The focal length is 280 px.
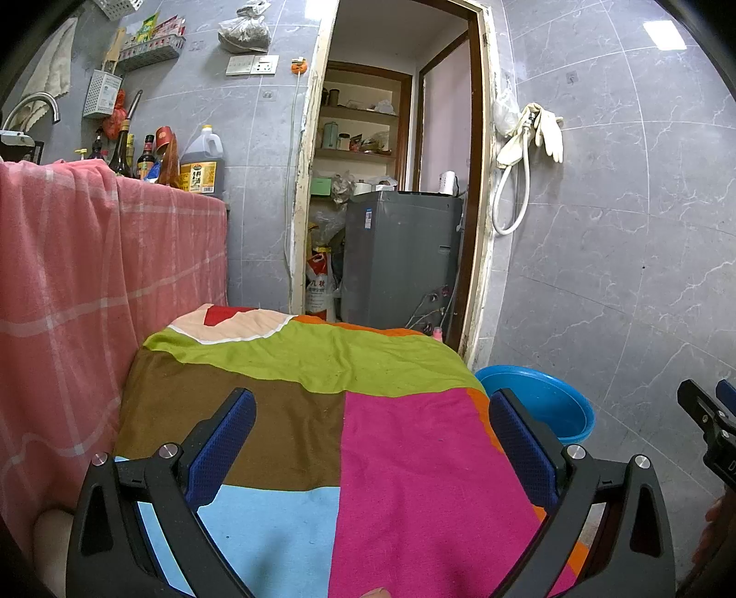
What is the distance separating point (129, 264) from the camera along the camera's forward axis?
0.762ft

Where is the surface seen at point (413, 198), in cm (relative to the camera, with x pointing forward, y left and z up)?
(128.6, -21.0, 54.2)

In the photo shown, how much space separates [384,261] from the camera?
1.333 m

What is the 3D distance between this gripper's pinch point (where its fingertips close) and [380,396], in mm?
223

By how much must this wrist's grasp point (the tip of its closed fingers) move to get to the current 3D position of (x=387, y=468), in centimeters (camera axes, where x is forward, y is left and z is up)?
(8.9, -1.5, -10.3)

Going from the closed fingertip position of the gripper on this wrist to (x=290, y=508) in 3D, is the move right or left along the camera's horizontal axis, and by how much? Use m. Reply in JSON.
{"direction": "left", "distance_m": 0.059}

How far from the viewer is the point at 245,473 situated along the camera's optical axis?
7.33 inches

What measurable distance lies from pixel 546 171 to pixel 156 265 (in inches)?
46.15

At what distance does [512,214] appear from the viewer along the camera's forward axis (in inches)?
39.65

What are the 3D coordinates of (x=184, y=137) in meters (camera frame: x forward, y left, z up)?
(0.623, 0.588, 0.546)

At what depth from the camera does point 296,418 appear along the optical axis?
0.264 metres

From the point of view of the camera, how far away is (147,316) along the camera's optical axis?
0.932ft

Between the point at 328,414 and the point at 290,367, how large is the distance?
110mm

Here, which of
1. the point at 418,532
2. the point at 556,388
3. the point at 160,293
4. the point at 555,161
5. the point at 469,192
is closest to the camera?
the point at 418,532

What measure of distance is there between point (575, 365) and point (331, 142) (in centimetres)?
211.5

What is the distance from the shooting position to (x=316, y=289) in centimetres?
181.6

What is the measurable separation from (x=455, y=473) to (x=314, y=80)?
1.056m

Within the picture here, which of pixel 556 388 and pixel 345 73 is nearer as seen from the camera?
pixel 556 388

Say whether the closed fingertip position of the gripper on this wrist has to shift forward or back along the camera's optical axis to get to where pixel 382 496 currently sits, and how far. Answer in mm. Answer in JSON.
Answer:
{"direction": "forward", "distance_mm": 56}

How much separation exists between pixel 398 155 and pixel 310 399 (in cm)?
218.9

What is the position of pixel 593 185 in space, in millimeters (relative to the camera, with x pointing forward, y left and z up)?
(624, -715, 400)

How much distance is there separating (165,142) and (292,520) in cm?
93.8

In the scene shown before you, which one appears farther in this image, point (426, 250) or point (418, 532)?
point (426, 250)

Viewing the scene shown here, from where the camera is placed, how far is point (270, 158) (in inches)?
29.25

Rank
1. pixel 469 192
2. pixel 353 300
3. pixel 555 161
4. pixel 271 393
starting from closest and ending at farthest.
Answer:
pixel 271 393 < pixel 555 161 < pixel 469 192 < pixel 353 300

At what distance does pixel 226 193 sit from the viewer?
73.2cm
